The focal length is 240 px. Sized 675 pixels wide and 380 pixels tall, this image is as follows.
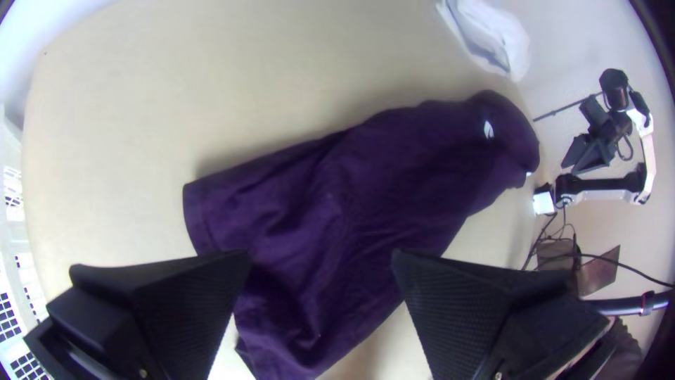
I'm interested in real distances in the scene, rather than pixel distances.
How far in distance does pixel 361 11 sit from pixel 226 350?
0.527m

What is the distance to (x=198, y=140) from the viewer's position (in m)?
0.216

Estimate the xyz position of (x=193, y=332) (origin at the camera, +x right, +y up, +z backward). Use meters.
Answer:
(-0.042, -0.045, -0.063)

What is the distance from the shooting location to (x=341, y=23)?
0.312 m

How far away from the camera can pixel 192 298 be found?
0.064 m

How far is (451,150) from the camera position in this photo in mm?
279

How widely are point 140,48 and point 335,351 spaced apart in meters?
0.410

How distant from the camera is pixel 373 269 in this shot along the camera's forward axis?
22.7 centimetres

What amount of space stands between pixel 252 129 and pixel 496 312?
0.803 feet

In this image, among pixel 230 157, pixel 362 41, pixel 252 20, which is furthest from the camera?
pixel 362 41

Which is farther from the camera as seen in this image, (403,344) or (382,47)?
(382,47)

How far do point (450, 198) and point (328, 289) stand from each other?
6.75 inches

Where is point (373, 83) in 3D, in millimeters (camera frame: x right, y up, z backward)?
(73, 154, -305)

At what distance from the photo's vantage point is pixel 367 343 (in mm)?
238

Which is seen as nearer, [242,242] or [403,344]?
[242,242]

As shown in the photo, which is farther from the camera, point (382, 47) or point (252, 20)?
point (382, 47)

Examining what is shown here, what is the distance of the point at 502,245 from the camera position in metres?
0.359

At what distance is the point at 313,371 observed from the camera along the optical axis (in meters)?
0.181

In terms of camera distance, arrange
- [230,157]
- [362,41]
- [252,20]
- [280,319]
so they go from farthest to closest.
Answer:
[362,41], [252,20], [230,157], [280,319]

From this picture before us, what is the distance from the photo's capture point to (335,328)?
20.3 cm

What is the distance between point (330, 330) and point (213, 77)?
0.290m

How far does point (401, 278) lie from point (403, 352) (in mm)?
243

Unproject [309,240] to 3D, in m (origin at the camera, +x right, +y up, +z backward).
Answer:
(-0.010, -0.041, -0.218)
